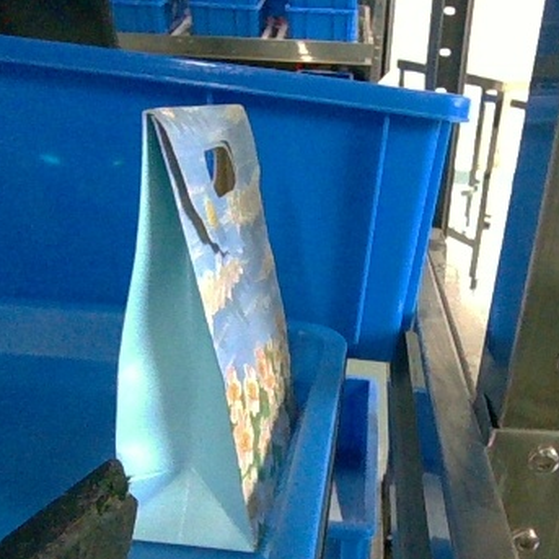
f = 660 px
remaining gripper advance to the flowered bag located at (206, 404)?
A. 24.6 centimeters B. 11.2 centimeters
B. 11.2 centimeters
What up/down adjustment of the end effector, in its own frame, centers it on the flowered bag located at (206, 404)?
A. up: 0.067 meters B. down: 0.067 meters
B. down: 0.067 meters
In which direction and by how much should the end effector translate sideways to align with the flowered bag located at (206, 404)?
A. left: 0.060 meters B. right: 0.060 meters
A. left: 0.060 meters
